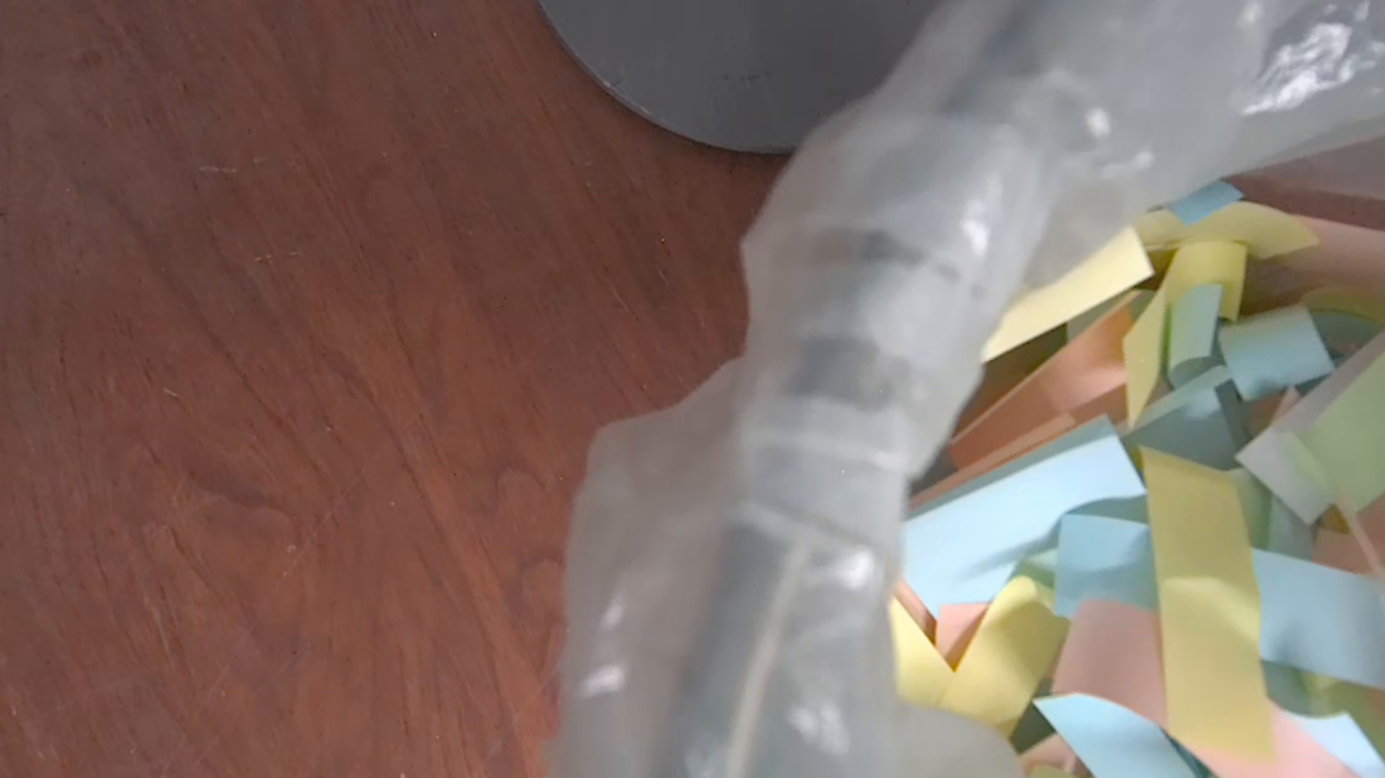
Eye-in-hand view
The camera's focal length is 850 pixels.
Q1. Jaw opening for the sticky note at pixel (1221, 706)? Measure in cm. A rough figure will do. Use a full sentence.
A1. To fit around the sticky note at pixel (1221, 706), the fingers should spread 2 cm.

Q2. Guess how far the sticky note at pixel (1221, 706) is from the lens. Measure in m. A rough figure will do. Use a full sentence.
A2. From where the picture was taken, the sticky note at pixel (1221, 706) is about 0.15 m away.

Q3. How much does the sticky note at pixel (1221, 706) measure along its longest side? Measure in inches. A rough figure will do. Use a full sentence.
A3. The longest measurement of the sticky note at pixel (1221, 706) is around 2 in.

